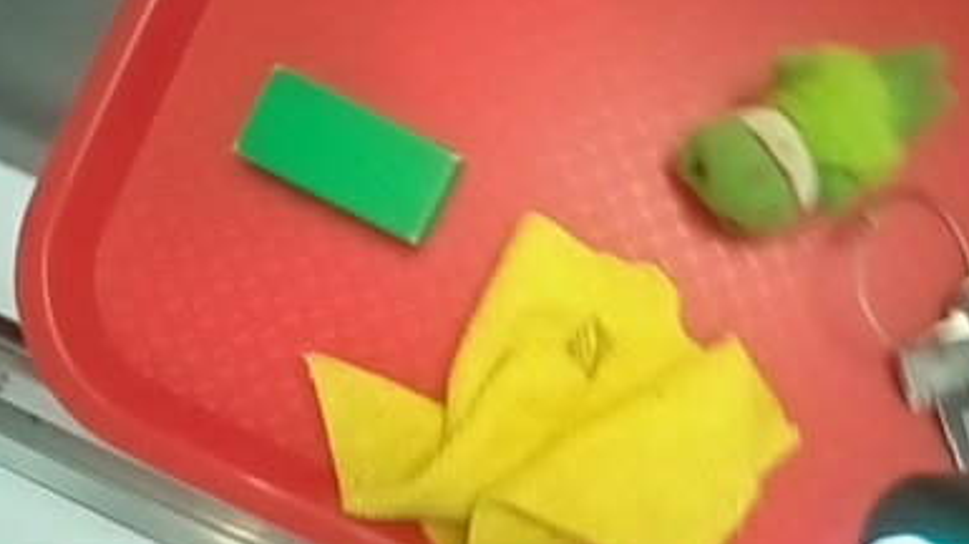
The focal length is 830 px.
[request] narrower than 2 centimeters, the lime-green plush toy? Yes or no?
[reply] no
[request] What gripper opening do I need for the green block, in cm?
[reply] 2.8
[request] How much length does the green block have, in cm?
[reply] 6.2
